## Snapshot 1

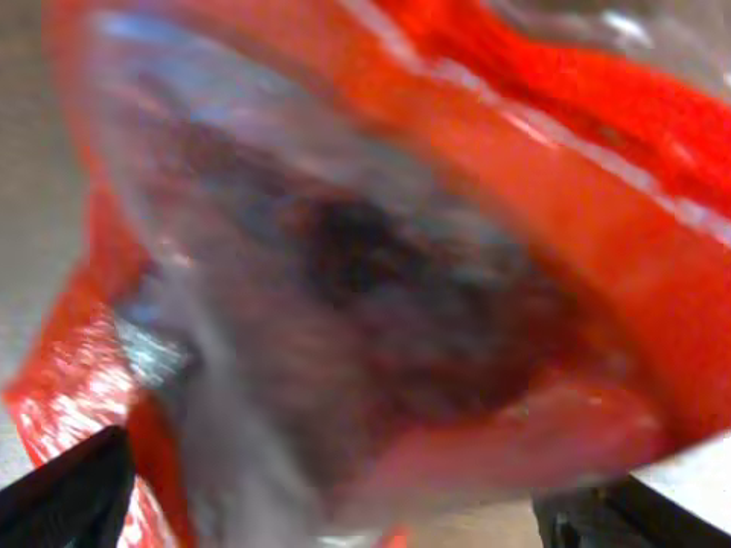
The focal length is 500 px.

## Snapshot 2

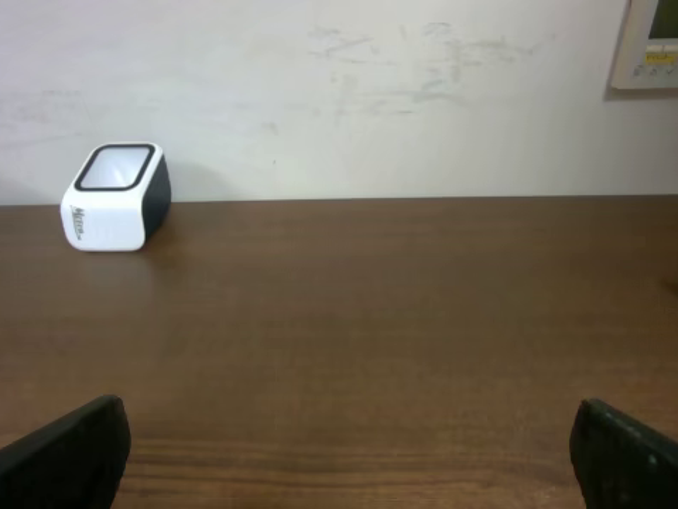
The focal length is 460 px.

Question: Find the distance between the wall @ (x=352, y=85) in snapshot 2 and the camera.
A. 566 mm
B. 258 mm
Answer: A

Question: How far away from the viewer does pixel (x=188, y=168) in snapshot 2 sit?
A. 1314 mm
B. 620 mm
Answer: B

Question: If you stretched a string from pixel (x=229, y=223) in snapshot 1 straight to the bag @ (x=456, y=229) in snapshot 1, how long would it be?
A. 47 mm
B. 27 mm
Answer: A

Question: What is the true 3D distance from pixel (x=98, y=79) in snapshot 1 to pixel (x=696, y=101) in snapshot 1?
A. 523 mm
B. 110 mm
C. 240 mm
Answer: B

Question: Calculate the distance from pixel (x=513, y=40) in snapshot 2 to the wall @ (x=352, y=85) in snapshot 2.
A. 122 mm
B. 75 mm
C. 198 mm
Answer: C

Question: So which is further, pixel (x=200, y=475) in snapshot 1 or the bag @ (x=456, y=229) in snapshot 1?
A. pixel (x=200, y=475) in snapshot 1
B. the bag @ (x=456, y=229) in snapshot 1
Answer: A

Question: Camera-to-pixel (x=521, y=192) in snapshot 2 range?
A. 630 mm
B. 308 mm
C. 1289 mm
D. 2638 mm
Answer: A

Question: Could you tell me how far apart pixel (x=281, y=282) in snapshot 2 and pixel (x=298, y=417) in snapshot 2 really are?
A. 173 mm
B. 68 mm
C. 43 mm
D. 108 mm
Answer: A

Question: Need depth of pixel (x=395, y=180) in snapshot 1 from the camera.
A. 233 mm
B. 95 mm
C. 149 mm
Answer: B

